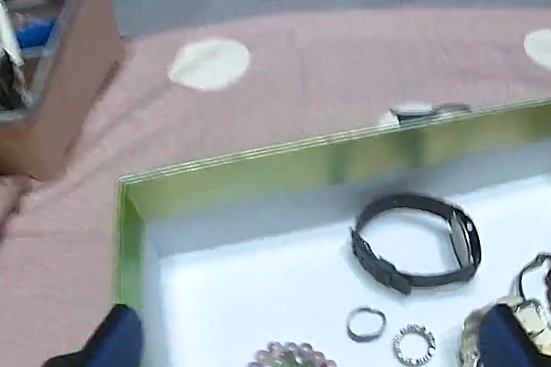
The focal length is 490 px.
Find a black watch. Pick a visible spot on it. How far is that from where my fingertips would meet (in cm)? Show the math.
Where the fingertips would meet: pixel (307, 304), depth ≈ 13.1 cm
Black watch: pixel (465, 237), depth ≈ 25.2 cm
Forward = object depth - fingertip depth = 25.2 - 13.1 = 12.1 cm
Right of the fingertips ≈ 8.5 cm
Down from the fingertips ≈ -0.2 cm
Total distance = √(forward² + right² + down²) = √(12.1² + 8.5² + (-0.2)²) = 14.8 cm
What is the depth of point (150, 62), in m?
0.410
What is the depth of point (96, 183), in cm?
32.1
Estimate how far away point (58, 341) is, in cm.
24.4
